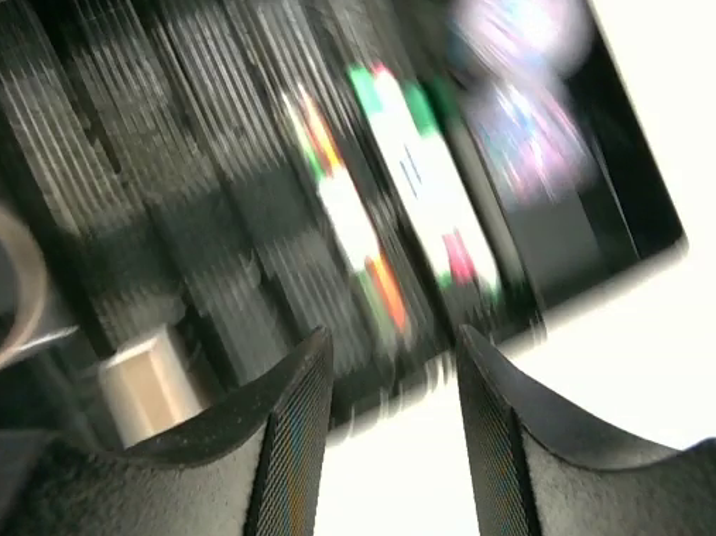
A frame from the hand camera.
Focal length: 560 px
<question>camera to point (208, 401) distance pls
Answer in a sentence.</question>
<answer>Seen from the camera, point (208, 401) lies at a depth of 29.6 centimetres.</answer>
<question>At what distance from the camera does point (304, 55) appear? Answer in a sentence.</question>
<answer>In camera coordinates, point (304, 55) has a depth of 30.6 centimetres.</answer>
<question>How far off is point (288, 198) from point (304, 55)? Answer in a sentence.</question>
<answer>The estimated distance from point (288, 198) to point (304, 55) is 7.9 centimetres.</answer>
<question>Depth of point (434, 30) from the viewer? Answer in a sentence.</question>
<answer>From the viewpoint of this photo, point (434, 30) is 30.4 centimetres away.</answer>
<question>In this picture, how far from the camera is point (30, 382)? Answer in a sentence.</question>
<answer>The estimated depth of point (30, 382) from the camera is 30.7 centimetres.</answer>
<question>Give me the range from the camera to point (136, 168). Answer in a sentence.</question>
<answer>The camera is separated from point (136, 168) by 30.4 centimetres.</answer>
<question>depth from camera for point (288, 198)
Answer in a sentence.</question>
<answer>The estimated depth of point (288, 198) from the camera is 31.1 centimetres.</answer>
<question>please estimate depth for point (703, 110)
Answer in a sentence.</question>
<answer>In camera coordinates, point (703, 110) has a depth of 33.3 centimetres.</answer>
